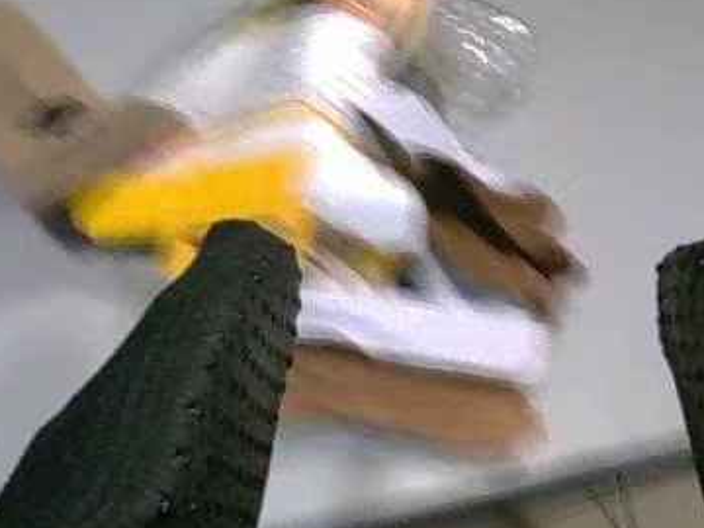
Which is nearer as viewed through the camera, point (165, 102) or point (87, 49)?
point (165, 102)

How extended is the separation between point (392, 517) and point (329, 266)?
67mm

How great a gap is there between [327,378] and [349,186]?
0.171 feet

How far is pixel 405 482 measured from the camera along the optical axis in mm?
210

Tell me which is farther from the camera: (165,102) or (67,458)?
(165,102)

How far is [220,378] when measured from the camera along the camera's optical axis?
73 millimetres

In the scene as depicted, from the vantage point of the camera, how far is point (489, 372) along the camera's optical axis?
229mm

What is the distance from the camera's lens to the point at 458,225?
24.0 cm

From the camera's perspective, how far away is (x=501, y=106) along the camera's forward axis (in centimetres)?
38.3

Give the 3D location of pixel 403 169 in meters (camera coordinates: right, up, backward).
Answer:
(0.015, 0.028, -0.232)

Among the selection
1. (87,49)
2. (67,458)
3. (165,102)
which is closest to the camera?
(67,458)

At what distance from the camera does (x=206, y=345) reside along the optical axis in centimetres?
7.4

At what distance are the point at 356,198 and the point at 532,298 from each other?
6.7cm

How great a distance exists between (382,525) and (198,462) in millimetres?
147

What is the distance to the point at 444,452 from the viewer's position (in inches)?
8.60

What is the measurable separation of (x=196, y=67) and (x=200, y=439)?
0.223 metres

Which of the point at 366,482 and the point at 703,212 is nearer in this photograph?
the point at 366,482

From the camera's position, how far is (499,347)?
0.233m

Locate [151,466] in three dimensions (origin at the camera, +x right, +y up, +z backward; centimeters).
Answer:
(-1.5, -1.5, -6.3)

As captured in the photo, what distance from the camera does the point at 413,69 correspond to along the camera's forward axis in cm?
29.4

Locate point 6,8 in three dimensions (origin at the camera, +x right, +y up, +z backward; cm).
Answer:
(-14.9, 11.1, -35.1)

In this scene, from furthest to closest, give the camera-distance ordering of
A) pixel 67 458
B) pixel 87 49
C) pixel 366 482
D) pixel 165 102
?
pixel 87 49 → pixel 165 102 → pixel 366 482 → pixel 67 458

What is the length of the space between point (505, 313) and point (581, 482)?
2.08 inches
